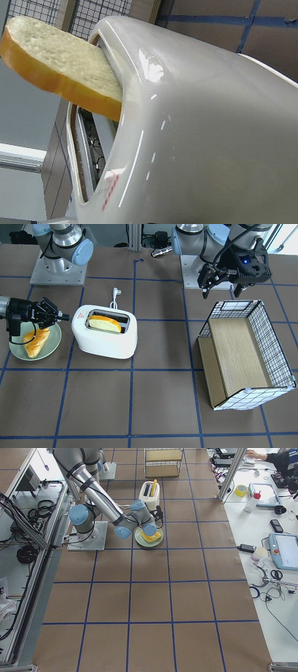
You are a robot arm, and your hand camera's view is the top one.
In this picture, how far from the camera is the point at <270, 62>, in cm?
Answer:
I'd say 34.0 centimetres.
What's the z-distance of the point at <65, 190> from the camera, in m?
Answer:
Depth: 1.077 metres.
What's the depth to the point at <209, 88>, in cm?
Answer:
Approximately 17.6 centimetres.
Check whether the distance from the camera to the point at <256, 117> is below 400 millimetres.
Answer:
Yep.
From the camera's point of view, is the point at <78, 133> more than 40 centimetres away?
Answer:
Nope.
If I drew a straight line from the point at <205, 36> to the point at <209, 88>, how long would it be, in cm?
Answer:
31.1 centimetres or so.
